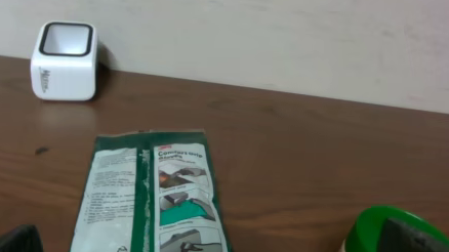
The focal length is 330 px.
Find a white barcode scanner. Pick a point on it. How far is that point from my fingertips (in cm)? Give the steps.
Where the fingertips would meet: pixel (203, 250), depth: about 9.5 cm
White barcode scanner: pixel (65, 57), depth: about 47.8 cm
Ahead = object depth - fingertip depth = 47.8 - 9.5 = 38.3 cm
Right of the fingertips: about -20.0 cm
Down from the fingertips: about -13.7 cm
Total distance = sqrt(ahead^2 + right^2 + down^2) = sqrt(38.3^2 + (-20.0)^2 + (-13.7)^2) = 45.3 cm
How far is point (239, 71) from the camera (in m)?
0.610
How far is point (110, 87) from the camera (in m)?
0.557
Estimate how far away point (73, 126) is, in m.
0.444
